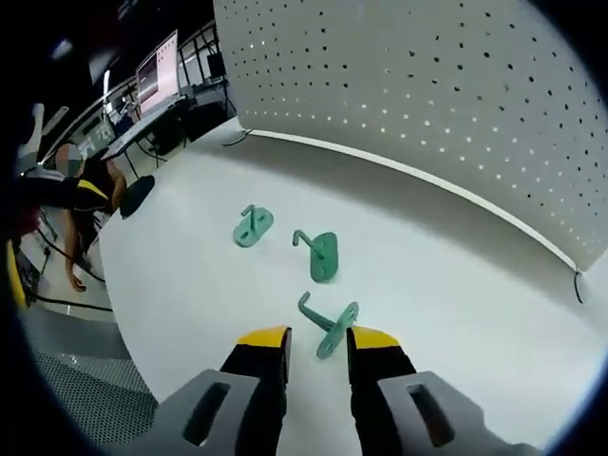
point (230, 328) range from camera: 13.7 cm
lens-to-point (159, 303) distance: 15.0 cm
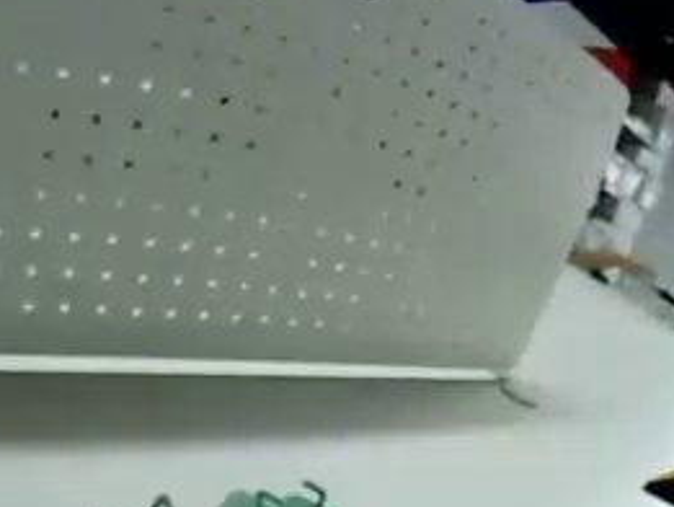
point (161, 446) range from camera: 31.5 cm
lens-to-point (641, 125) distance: 394.7 cm
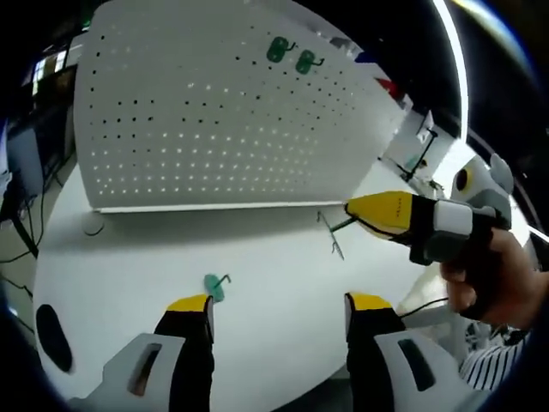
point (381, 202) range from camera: 11.2 cm
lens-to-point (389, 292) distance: 36.0 cm
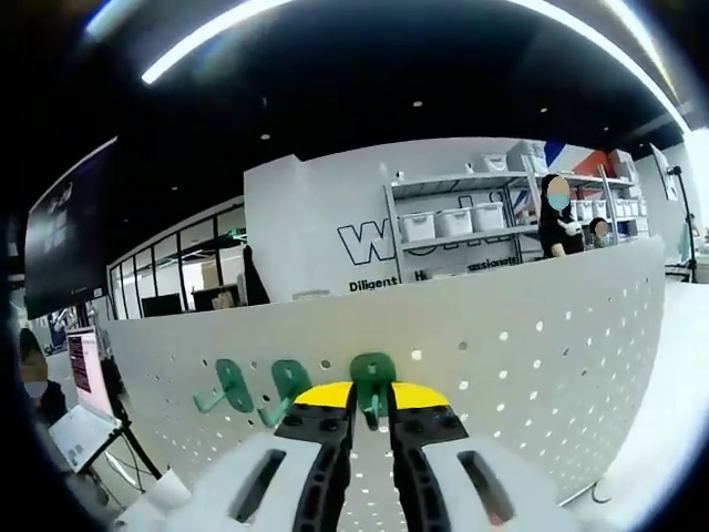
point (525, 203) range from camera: 229.4 cm
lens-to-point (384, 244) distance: 258.8 cm
